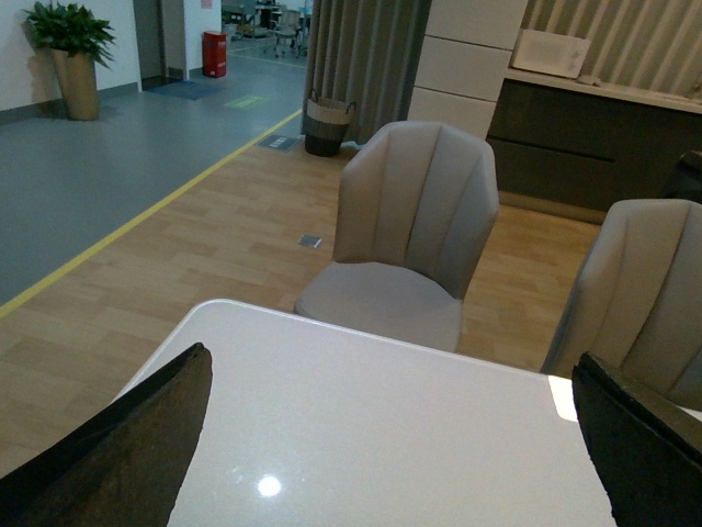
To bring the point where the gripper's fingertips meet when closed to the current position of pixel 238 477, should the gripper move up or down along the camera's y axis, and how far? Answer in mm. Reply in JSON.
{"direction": "down", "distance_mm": 203}

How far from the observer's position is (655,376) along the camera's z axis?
1.097 m

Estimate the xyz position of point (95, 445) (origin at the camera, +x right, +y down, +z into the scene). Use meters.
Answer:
(-0.039, 0.027, 0.066)

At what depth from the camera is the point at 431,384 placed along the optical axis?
0.632 metres

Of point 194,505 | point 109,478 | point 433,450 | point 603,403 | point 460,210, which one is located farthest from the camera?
point 460,210

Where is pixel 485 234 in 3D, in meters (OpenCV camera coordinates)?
(0.387, -0.102, 1.254)

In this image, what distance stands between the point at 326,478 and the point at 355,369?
0.582 feet

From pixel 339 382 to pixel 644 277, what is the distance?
832 mm

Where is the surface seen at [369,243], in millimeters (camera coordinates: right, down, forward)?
(63, -90, 1465)

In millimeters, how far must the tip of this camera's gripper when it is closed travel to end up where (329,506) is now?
426

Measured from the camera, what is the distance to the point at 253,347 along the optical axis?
0.646 metres

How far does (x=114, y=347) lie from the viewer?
1.587 meters

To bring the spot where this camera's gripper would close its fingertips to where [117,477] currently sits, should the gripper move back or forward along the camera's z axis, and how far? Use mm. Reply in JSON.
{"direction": "back", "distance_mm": 36}

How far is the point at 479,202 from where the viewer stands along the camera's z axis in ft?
4.108

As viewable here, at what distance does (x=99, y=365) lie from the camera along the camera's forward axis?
1.509 metres

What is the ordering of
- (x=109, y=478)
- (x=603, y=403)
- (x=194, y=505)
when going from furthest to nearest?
(x=194, y=505)
(x=603, y=403)
(x=109, y=478)

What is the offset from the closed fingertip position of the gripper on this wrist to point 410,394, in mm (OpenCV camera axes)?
(76, 152, 509)

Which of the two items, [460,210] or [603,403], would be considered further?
[460,210]

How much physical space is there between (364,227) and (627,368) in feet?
2.737

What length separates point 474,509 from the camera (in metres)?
0.479

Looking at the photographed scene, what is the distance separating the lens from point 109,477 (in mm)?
64

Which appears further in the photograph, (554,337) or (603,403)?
(554,337)

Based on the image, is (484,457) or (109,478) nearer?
(109,478)

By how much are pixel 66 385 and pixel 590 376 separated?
1682 millimetres

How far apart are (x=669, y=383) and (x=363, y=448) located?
96.4cm

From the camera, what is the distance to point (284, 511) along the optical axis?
0.449 m

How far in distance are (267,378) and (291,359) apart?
50 mm
